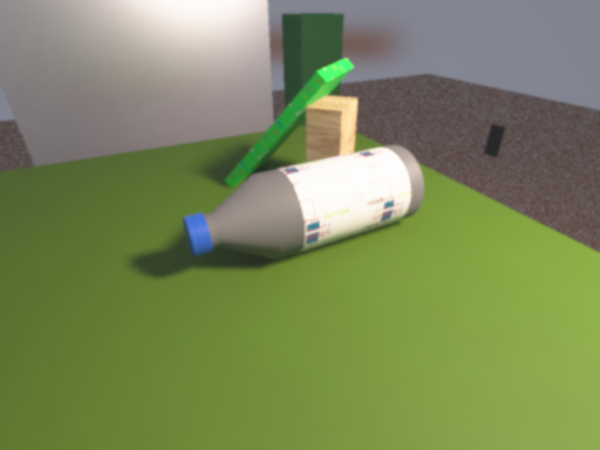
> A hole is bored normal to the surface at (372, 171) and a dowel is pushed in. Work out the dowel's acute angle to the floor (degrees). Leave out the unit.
55
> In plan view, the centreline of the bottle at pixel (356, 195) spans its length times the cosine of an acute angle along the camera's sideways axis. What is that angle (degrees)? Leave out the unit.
28
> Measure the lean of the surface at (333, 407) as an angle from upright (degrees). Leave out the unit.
90
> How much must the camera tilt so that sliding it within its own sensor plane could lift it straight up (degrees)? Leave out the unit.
32
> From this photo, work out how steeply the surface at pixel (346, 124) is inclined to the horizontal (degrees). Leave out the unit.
90
